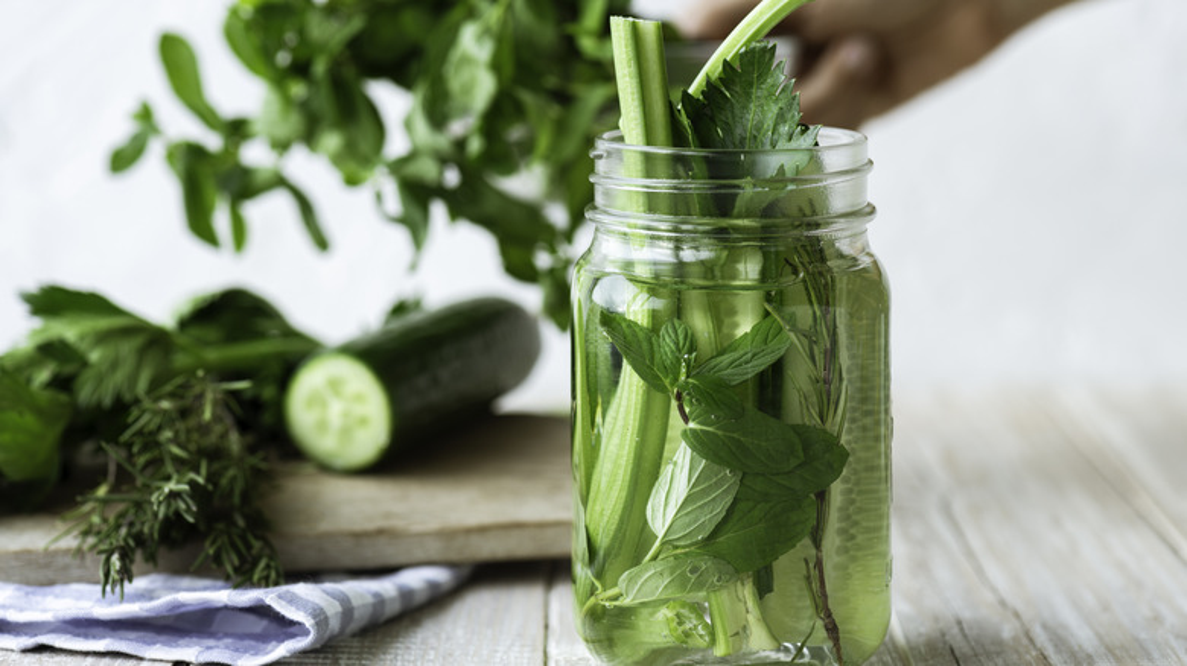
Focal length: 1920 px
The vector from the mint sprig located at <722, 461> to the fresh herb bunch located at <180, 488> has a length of 0.180 m.
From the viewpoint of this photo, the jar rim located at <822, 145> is 0.532 m away.
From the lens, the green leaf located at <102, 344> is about 0.664 m away.
